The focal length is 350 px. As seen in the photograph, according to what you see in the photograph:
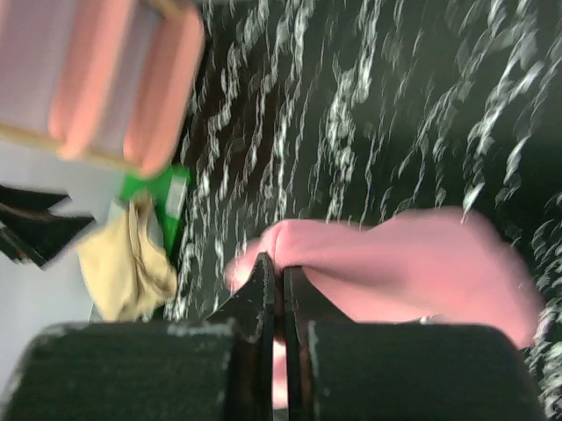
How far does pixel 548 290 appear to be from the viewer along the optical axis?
0.38 m

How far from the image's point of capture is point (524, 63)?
1.339ft

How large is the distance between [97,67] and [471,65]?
0.58m

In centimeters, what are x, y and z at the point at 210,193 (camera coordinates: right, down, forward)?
(-14.5, -4.1, 67.5)

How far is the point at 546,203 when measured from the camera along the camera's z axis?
15.17 inches

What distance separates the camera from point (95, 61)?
22.87 inches

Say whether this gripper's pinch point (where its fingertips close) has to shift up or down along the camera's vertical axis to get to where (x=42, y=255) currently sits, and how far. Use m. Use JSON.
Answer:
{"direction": "down", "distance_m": 0.032}

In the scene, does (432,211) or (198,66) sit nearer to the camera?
(432,211)

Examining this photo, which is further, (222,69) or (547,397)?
(222,69)

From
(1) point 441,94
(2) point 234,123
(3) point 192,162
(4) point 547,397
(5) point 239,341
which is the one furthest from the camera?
(3) point 192,162

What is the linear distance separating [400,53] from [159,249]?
54.7cm

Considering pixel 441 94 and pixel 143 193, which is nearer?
pixel 441 94

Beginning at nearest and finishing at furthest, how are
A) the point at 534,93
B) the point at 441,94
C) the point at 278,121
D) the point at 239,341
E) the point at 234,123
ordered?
the point at 239,341
the point at 534,93
the point at 441,94
the point at 278,121
the point at 234,123

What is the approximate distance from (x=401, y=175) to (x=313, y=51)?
265 mm

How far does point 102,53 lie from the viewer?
57.6 centimetres

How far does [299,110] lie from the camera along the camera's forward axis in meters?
0.58

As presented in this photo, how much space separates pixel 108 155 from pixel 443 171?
0.62 meters

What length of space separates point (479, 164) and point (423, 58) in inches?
6.67

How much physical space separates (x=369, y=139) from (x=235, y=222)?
0.916 feet

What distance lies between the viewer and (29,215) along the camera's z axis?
0.40 m

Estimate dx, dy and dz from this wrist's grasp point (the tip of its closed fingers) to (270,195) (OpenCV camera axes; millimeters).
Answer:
(-22, -52, 446)

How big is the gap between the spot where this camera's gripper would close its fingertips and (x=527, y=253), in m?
0.37

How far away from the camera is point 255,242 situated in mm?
603

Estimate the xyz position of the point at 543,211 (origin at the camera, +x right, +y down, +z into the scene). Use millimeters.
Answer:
(294, -3, 387)

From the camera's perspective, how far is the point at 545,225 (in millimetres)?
384

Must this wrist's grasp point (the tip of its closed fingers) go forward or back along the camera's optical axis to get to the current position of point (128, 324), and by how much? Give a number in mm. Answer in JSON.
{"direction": "back", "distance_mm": 115}

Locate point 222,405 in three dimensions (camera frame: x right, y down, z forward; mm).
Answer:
(-6, 19, 34)
